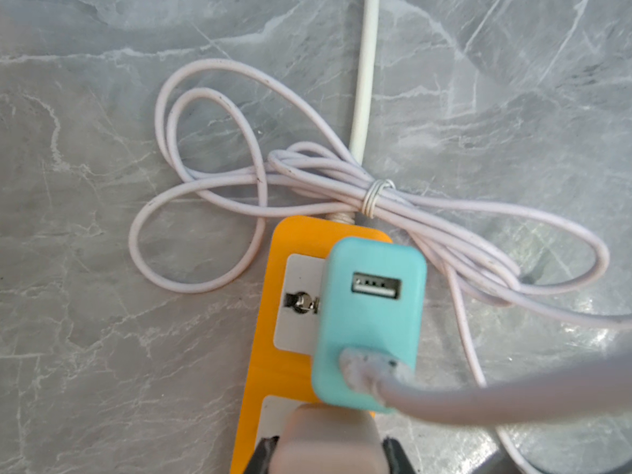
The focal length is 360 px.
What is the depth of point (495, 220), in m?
0.17
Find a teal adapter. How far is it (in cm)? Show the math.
Location: (374, 278)
Edges: (319, 319), (419, 331)
Size in the image = √((419 - 319)² + (331 - 319)²) = 101 px
Real size ≈ 2.7 cm
Distance from the camera = focal length × real size / size in the image = 360 × 2.7 / 101 = 9.6 cm
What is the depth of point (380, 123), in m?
0.18
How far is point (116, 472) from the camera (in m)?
0.16
